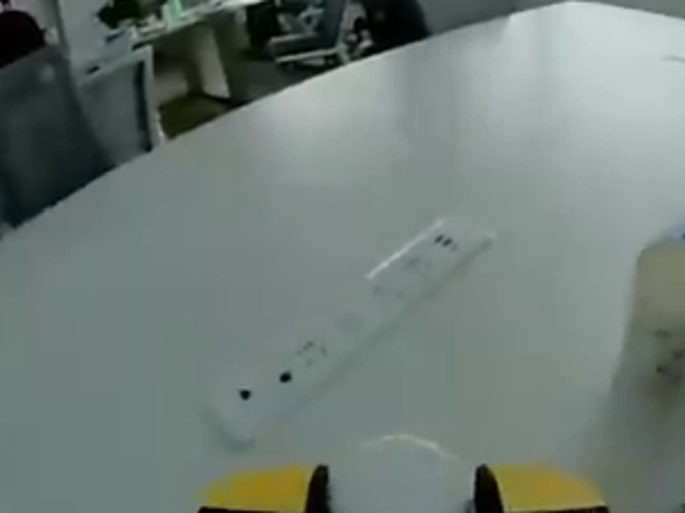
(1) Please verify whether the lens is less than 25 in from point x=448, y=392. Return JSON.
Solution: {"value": true}
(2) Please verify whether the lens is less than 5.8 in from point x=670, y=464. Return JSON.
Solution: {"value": false}
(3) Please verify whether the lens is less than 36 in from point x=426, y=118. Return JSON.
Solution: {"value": true}
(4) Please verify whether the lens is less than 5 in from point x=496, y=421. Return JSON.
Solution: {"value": false}
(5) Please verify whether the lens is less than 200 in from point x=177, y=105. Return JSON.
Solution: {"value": true}
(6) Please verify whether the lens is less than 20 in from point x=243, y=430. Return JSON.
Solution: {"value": true}
